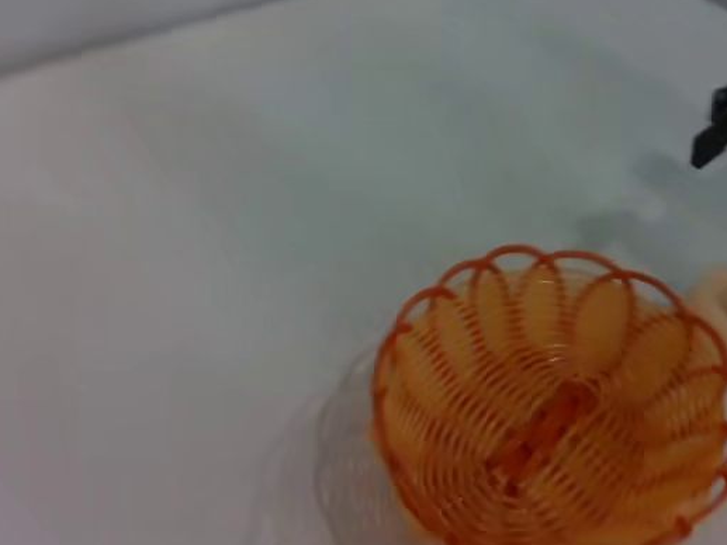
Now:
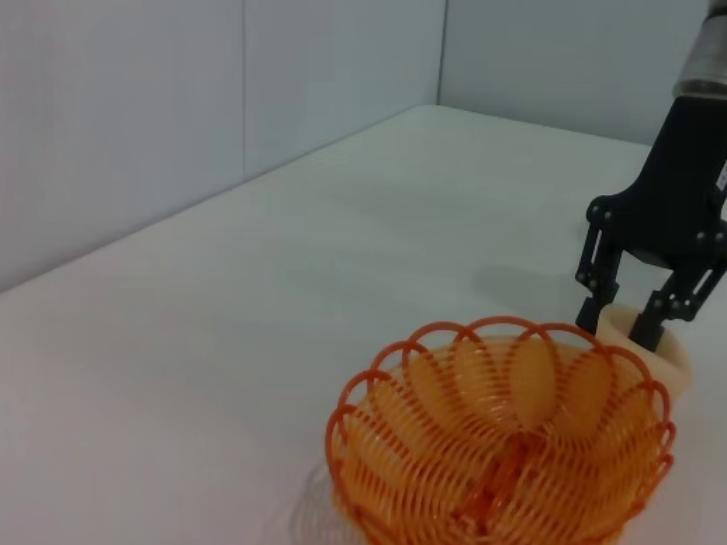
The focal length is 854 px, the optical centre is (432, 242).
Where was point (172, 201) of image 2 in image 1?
out of view
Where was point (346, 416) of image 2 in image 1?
[401, 336]
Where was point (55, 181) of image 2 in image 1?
out of view
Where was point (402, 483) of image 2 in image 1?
[441, 412]
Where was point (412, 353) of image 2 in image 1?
[484, 272]
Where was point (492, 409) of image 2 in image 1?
[551, 346]
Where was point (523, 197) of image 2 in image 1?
[636, 79]
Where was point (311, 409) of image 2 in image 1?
[364, 291]
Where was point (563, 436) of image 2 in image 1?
[617, 398]
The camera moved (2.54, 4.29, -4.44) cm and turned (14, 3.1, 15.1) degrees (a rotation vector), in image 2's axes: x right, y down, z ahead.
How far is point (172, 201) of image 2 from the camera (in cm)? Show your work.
Match in image 1: out of view, so can't triangulate
Depth by eye ≈ 60.5 cm
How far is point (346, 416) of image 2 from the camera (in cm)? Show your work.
Match in image 1: (401, 336)
Lens distortion: small
Without the rotation = (401, 336) rotated by (-14, -3.1, -15.1) degrees = (407, 567)
Shift in y = 567 - 416 = 151 px
Pixels from centre = 567 - 242 = 325 px
Depth = (focal length * move down - pixels from centre * move ahead) / shift = (854 * 4.29 - 325 * (-4.44)) / 151 = (3663.66 - (-1443)) / 151 = 5106.66 / 151 = 33.8 cm
